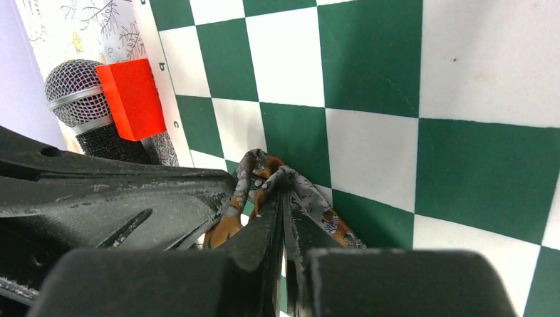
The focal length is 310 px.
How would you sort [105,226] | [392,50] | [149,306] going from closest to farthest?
[149,306] < [392,50] < [105,226]

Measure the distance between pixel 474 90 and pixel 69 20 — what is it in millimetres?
308

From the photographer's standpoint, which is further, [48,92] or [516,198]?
[48,92]

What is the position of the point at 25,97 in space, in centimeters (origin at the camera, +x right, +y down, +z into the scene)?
(-38.0, -9.0, 46.2)

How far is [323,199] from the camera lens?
13.9cm

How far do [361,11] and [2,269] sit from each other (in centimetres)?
15.6

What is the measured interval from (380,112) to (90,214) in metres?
0.117

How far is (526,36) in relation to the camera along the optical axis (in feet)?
0.246

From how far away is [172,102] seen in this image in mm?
200

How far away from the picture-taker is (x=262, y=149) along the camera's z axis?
15.9cm

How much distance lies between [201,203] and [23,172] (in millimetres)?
71

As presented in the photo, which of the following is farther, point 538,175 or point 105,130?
point 105,130

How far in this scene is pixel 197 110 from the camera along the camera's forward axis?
0.185 metres

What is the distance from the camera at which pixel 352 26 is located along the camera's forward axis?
4.07 inches

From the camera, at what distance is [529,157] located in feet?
0.276

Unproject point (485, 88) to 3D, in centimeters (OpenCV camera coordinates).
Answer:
(5.8, -2.0, 8.5)

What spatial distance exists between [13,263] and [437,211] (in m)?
0.158

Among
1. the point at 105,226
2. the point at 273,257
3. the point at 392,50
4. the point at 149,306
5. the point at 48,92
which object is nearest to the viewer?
the point at 149,306

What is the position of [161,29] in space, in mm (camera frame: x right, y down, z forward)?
(-68, -74, 177)

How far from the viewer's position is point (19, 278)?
0.116 metres

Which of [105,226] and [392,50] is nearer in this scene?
[392,50]

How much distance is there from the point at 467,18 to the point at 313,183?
8.8cm

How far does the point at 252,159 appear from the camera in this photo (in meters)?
0.145
